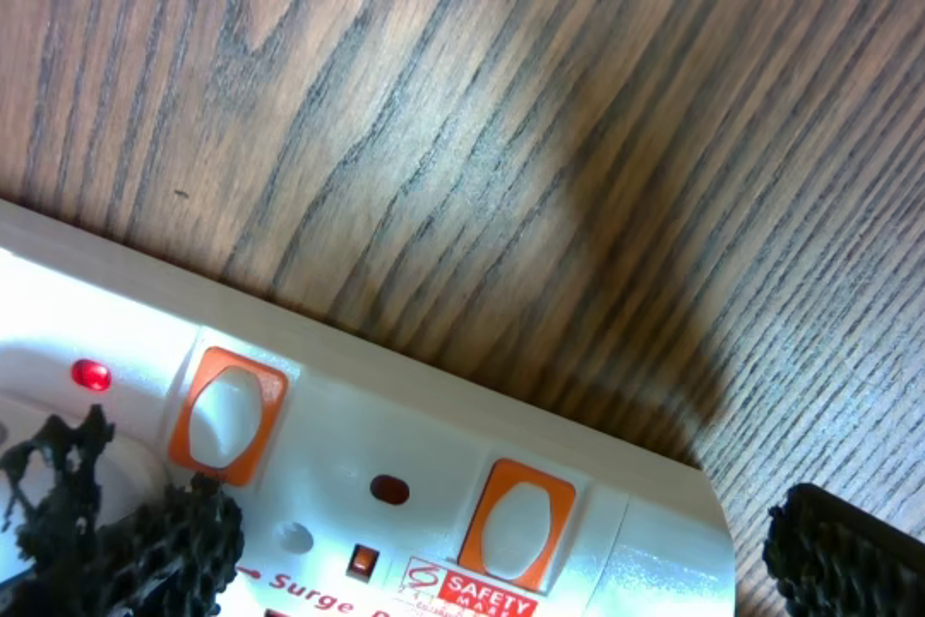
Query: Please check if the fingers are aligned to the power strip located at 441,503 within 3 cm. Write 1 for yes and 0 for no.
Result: 1
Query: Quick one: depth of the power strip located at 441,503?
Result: 9.7 cm
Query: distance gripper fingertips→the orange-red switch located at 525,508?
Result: 0.3 cm
